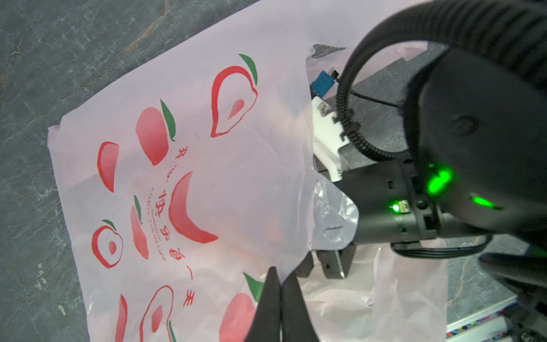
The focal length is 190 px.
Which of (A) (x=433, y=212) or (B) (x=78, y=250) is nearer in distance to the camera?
(A) (x=433, y=212)

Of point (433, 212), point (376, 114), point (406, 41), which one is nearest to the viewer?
point (406, 41)

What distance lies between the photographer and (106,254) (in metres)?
0.258

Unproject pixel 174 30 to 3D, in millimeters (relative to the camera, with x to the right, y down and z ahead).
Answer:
(-140, -179, 266)

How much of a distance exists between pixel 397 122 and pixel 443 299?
0.213m

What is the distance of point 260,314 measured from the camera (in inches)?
2.63

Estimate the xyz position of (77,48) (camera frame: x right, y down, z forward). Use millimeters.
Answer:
(-279, -159, 270)

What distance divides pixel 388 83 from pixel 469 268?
26.5cm

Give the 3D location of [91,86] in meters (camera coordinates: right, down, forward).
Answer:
(-0.260, -0.109, 0.270)

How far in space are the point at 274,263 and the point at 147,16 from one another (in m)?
0.347

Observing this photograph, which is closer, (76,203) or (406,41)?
(406,41)

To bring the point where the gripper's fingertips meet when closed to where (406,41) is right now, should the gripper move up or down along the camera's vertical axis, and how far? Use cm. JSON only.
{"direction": "up", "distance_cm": 8.6}

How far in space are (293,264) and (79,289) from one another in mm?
364

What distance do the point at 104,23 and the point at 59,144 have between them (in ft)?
0.561

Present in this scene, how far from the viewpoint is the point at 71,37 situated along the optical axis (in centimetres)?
27.1

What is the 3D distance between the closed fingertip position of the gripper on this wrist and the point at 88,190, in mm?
304

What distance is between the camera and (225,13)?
0.264 meters

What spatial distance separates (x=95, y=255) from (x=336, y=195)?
0.327 m

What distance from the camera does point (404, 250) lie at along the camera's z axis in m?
0.141

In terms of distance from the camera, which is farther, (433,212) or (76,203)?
(76,203)

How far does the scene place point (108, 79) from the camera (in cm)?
26.9

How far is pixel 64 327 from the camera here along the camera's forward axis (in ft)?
0.917

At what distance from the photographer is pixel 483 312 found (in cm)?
26.6

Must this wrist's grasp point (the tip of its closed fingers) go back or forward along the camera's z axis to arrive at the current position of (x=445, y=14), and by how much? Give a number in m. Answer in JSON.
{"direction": "back", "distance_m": 0.050}

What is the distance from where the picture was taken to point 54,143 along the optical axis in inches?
10.67

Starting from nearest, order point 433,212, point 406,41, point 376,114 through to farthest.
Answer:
point 406,41 → point 433,212 → point 376,114

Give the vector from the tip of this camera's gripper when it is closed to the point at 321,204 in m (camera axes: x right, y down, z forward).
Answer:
(0.031, -0.030, 0.029)
